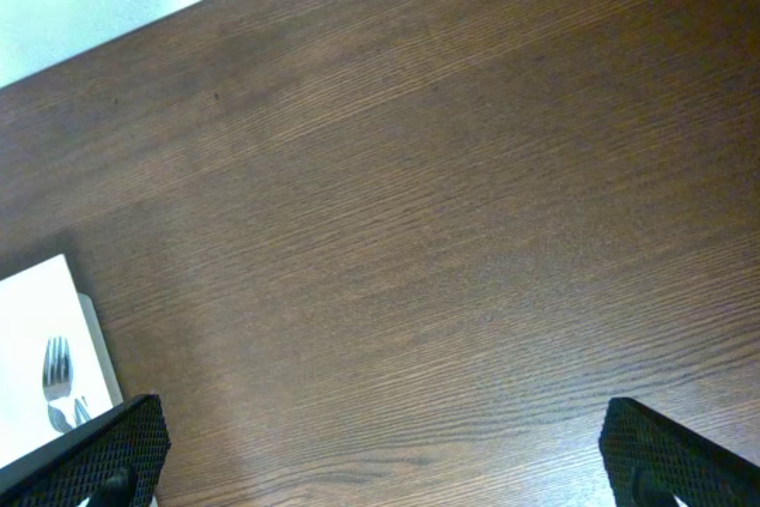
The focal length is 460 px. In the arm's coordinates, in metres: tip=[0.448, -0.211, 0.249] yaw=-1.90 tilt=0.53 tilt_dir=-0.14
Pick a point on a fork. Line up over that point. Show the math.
Fork: at (59, 365)
Spot straight below the gripper: (418, 329)
Gap right in the image ≈ -0.284 m
Gap up in the image ≈ -0.032 m
Image right, in the arm's axes = (cos(yaw), sin(yaw)) = (cos(-1.90), sin(-1.90)) = (-0.323, -0.946)
Image up, in the arm's axes = (-sin(yaw), cos(yaw)) = (0.946, -0.323)
Move = gap right * image right + gap up * image up = -0.284 * (-0.323, -0.946) + (-0.032) * (0.946, -0.323) = (0.061, 0.279) m
New position = tip + move = (0.448, -0.211) + (0.061, 0.279) = (0.509, 0.068) m
Distance to move = sqrt(0.061^2 + 0.279^2) = 0.286 m
Already lined up (within 0.02 m)? 0.286 >= 0.02, so no
